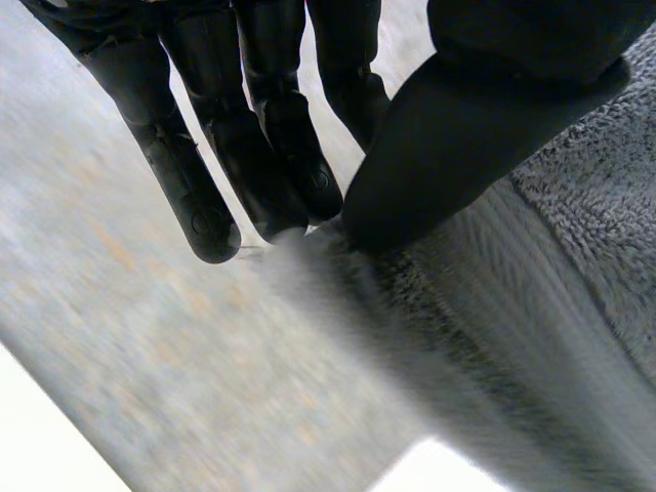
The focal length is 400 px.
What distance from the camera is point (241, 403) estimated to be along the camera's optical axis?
673 millimetres

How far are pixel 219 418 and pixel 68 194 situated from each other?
446mm

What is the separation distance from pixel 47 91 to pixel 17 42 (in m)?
0.09

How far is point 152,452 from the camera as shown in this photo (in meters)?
0.65

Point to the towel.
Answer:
[574,236]

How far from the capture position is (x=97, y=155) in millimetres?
666

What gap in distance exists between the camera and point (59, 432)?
0.62 metres

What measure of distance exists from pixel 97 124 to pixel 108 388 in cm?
43.6

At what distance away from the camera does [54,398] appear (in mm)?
627

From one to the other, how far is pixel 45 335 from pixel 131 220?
0.735ft

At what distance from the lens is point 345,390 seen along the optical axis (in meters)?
0.70

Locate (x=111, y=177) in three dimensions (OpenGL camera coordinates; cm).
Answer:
(-36.3, 12.0, -66.7)

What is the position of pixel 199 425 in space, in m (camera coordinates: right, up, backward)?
(-0.214, -0.291, -0.660)

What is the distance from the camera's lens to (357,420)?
701mm

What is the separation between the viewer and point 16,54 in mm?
647
